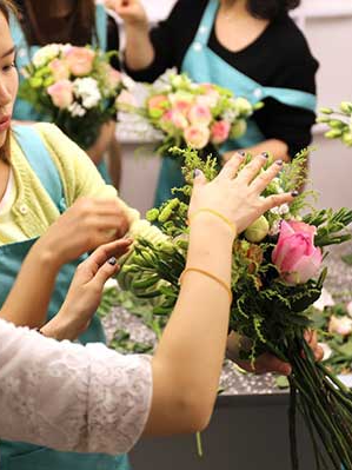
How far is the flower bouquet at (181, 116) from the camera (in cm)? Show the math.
Opposite edges: (121, 95), (237, 138)
Actual size ~ 32.8 cm
Size in the image = sqrt((237 - 121)**2 + (138 - 95)**2) = 124 px
Focal length ~ 990 px
Depth = focal length * actual size / size in the image = 990 * 32.8 / 124 = 261.9 cm
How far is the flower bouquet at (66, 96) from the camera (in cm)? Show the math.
Opposite edges: (33, 54), (116, 118)
Actual size ~ 28.2 cm
Size in the image = sqrt((116 - 33)**2 + (118 - 54)**2) = 105 px
Depth = focal length * actual size / size in the image = 990 * 28.2 / 105 = 265.9 cm
